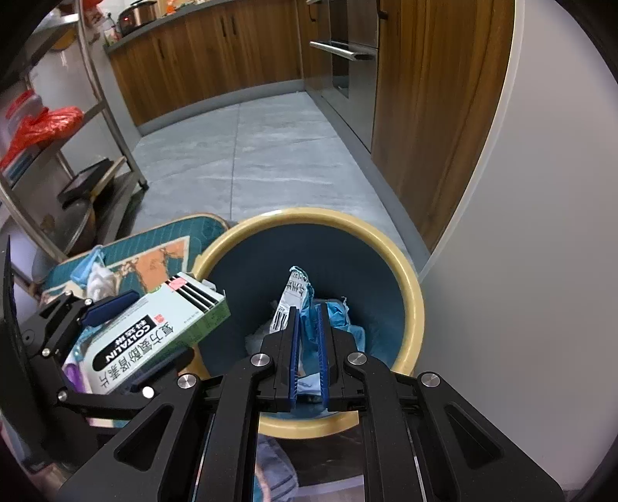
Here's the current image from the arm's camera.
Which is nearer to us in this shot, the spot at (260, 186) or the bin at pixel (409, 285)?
the bin at pixel (409, 285)
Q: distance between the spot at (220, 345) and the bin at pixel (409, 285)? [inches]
10 in
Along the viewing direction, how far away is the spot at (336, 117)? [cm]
86 cm
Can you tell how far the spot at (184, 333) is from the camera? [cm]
14 cm
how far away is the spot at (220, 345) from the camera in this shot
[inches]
11 in
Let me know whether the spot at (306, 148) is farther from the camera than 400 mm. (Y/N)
Y
